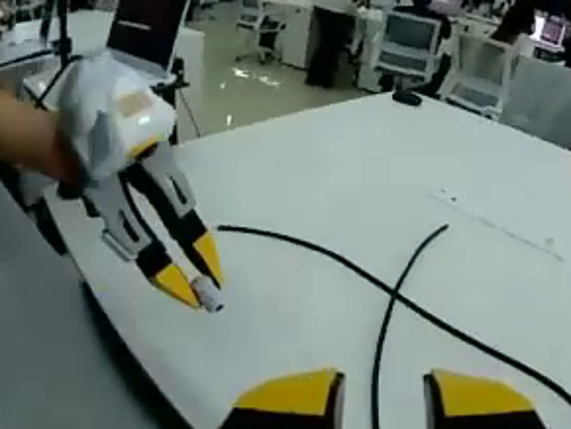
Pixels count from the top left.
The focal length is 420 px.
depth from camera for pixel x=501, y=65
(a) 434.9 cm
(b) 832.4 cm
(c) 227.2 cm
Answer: c
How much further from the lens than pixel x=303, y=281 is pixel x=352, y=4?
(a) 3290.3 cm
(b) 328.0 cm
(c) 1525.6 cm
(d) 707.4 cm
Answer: b
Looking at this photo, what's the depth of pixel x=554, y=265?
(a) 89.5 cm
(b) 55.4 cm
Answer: b
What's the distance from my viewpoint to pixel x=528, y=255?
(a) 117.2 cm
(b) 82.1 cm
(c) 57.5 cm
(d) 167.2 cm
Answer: c
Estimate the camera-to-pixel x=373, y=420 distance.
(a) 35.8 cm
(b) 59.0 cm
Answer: a
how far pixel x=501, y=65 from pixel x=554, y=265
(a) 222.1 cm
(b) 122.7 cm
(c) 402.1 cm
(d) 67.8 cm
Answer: a
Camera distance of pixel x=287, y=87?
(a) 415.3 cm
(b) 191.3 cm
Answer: a
